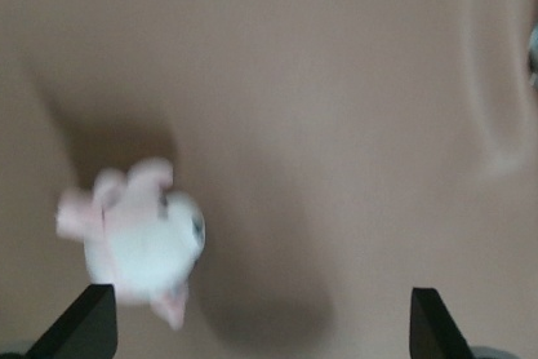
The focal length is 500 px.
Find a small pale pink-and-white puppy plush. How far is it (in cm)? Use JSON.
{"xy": [141, 233], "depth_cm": 48.4}
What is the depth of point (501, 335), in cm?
81.1
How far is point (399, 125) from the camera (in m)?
0.619
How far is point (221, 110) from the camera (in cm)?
57.1
